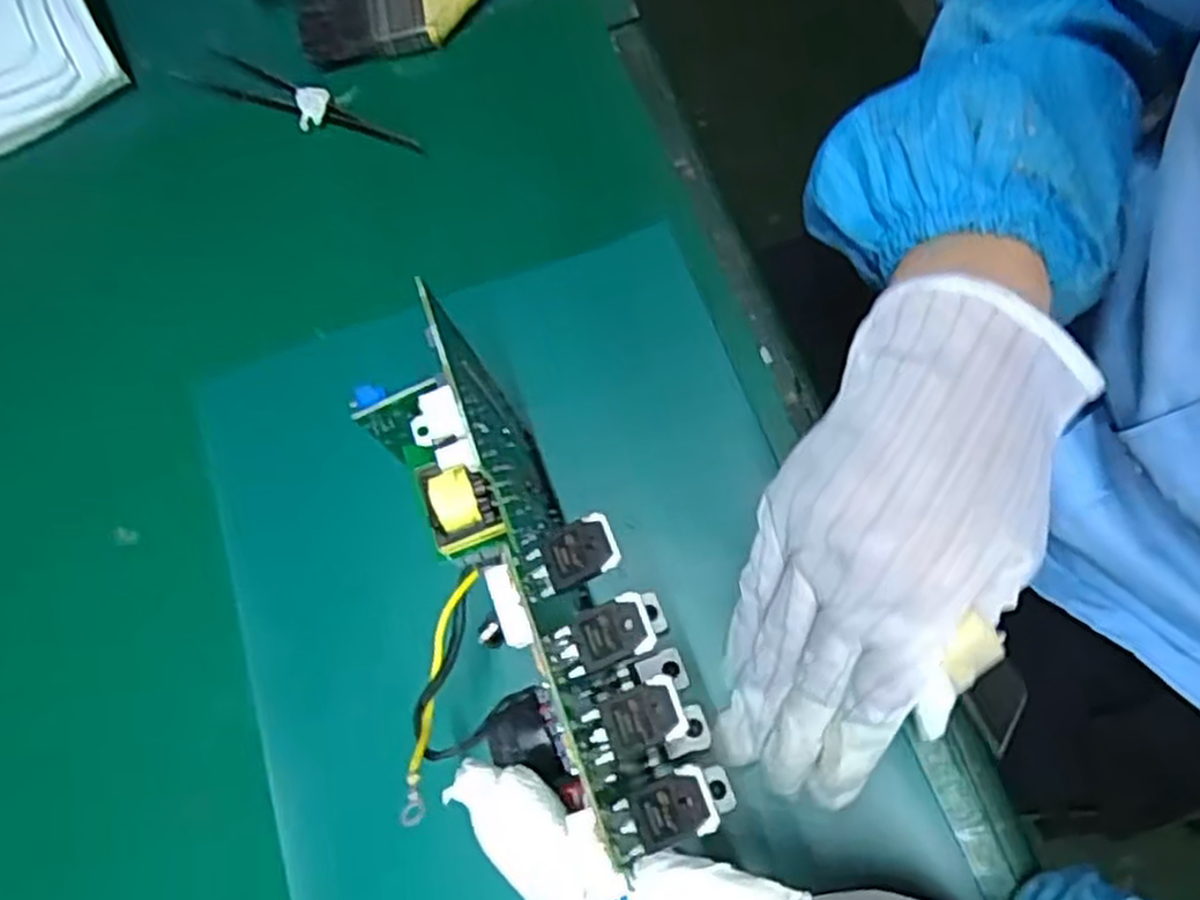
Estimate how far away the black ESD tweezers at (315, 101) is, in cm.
41.2
